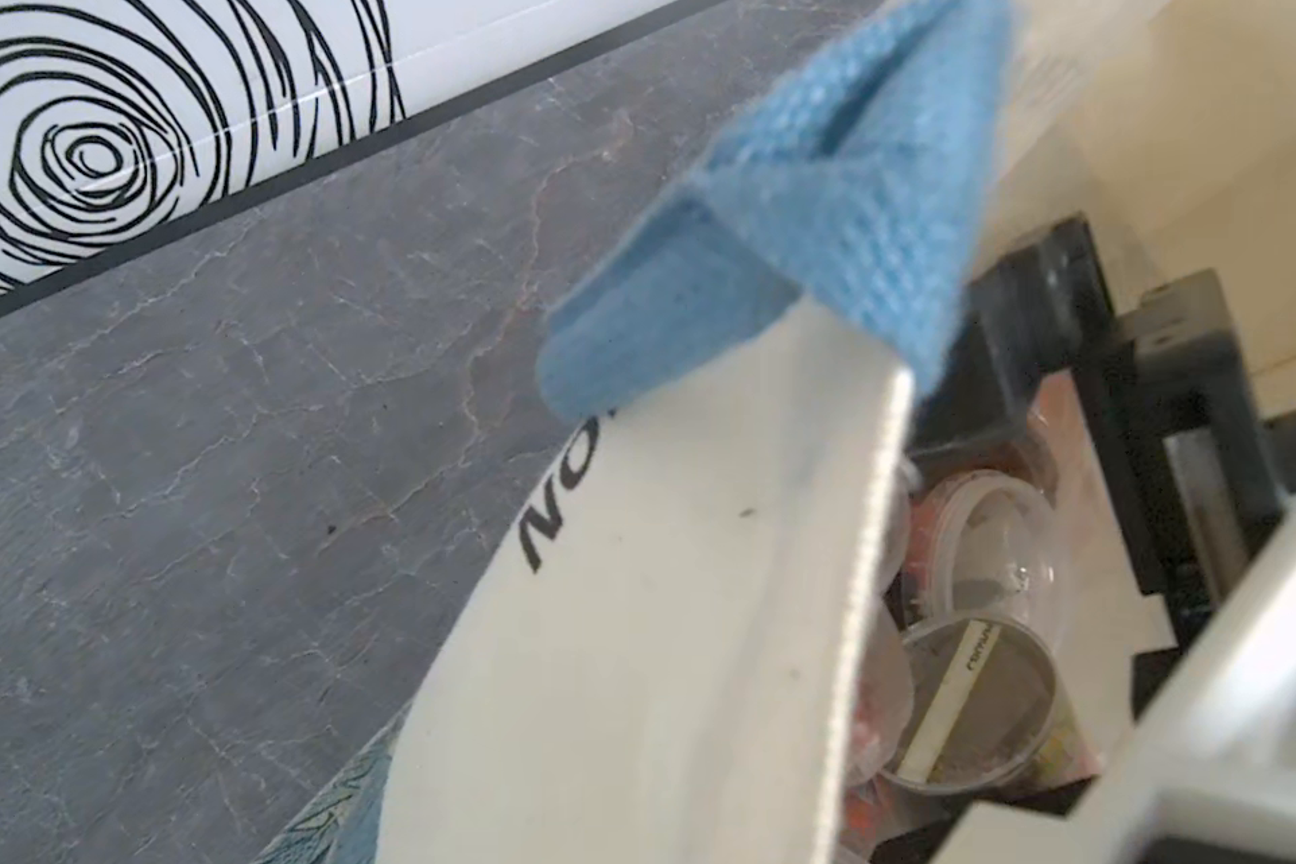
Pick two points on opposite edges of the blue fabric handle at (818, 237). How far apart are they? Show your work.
Physical size ≈ 2.7 cm
Opposite edges: (715, 138), (945, 358)
Size in the image = √((945 - 715)² + (358 - 138)²) = 318 px
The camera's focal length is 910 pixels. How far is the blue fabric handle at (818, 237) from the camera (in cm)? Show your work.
Depth = focal length · physical size / size in the image = 910 · 2.7 / 318 = 7.7 cm
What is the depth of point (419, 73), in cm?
47.9
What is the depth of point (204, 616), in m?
0.348
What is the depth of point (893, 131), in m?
0.075
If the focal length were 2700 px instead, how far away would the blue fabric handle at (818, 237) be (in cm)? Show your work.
Depth = focal length · physical size / size in the image = 2700 · 2.7 / 318 = 22.9 cm
